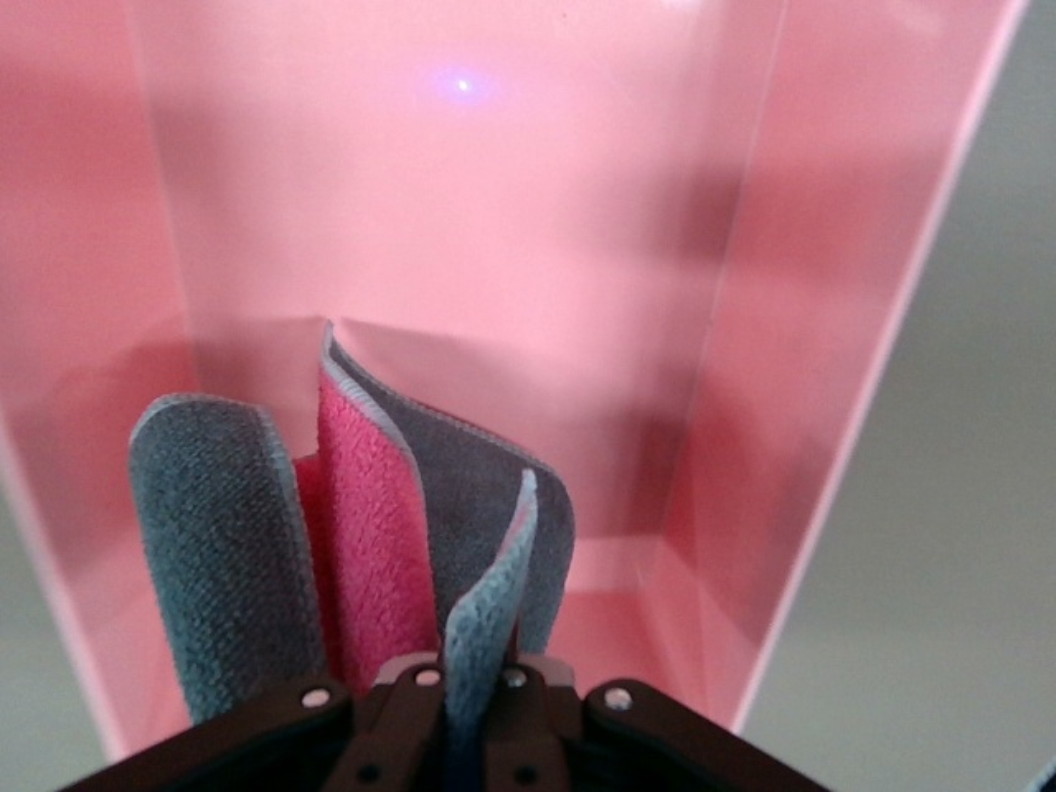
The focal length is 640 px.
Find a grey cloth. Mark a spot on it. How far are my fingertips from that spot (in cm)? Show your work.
Where the fingertips would meet: at (490, 631), depth ≈ 16.4 cm
Grey cloth: at (215, 485), depth ≈ 16.4 cm
Forward = object depth - fingertip depth = 16.4 - 16.4 = 0.0 cm
Right of the fingertips ≈ -7.1 cm
Down from the fingertips ≈ -3.7 cm
Distance = √(forward² + right² + down²) = √(0.0² + (-7.1)² + (-3.7)²) = 8.0 cm
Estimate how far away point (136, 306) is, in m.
0.223
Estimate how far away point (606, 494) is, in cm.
31.6
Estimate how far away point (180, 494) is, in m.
0.162
